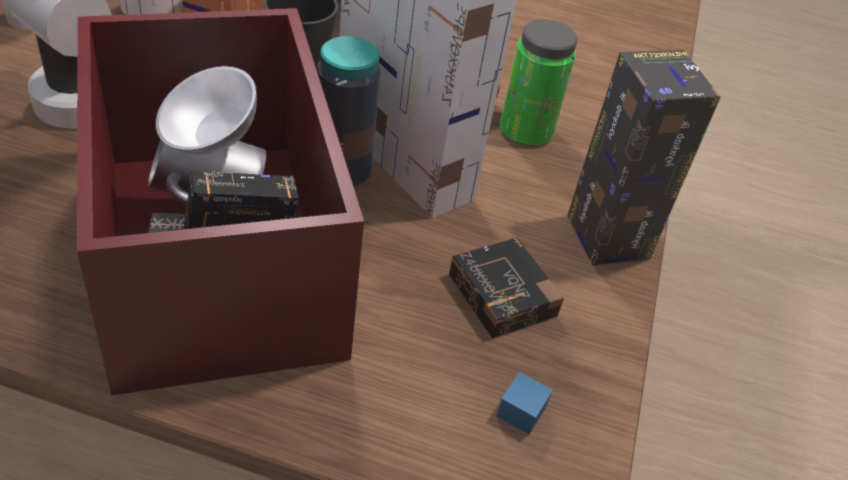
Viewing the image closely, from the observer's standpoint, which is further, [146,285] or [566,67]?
[566,67]

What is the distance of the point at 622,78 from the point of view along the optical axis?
783mm

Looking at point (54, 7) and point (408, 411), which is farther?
point (54, 7)

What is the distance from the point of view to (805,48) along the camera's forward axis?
2.519 m

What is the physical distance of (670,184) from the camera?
2.683ft

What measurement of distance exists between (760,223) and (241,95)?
1481mm

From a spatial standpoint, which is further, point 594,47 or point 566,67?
point 594,47

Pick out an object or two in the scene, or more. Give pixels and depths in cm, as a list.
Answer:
- jar (538,82): 93.9 cm
- box (505,287): 80.6 cm

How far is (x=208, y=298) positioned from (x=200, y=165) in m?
0.168

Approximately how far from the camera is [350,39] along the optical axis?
84.3cm

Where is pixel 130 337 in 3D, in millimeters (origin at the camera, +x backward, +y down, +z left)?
(-664, 75, 225)

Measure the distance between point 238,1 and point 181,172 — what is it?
338 millimetres

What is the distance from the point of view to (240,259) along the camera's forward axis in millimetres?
636

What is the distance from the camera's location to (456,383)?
756 millimetres

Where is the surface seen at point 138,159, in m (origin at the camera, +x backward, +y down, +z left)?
(-0.904, -0.084, 0.298)

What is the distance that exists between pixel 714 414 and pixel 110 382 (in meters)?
1.168

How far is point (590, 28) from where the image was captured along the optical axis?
3.980 ft

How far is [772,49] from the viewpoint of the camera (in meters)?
2.493
